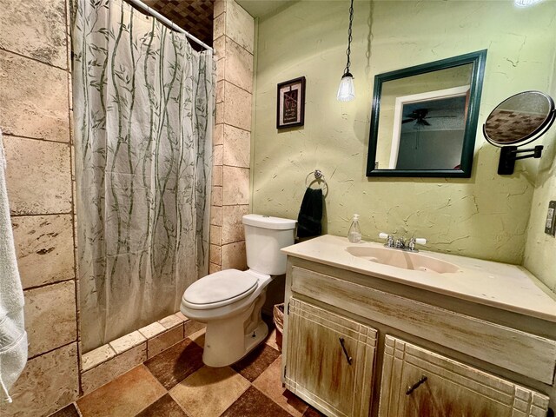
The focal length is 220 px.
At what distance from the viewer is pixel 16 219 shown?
2.68 ft

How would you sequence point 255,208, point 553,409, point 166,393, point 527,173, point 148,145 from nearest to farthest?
point 553,409, point 527,173, point 166,393, point 148,145, point 255,208

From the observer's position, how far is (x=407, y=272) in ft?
2.61

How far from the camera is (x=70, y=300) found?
3.18 ft

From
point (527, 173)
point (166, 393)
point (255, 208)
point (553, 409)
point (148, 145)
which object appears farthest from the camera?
point (255, 208)

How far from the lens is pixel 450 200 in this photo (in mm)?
1063

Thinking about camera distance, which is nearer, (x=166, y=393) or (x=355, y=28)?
(x=166, y=393)

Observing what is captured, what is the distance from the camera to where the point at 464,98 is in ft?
3.35

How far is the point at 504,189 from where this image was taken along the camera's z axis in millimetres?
958

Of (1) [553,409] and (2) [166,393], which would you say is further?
(2) [166,393]

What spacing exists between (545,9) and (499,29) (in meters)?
0.13

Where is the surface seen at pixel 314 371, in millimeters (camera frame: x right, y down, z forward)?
(162, 732, 982)

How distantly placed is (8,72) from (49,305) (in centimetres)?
90

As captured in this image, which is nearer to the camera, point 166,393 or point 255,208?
point 166,393

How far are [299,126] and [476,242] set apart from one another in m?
1.18

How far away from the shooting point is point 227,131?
1581 mm

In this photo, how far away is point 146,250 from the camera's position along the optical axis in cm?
132

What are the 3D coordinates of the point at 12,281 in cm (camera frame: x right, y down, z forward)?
(-73, 20, 60)

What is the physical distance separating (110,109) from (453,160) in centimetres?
172

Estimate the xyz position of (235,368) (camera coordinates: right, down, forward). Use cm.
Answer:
(-24, 92, 126)

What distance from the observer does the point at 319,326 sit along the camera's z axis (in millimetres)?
948

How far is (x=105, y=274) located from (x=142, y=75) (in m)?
1.12

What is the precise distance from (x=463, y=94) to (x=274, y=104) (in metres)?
1.12
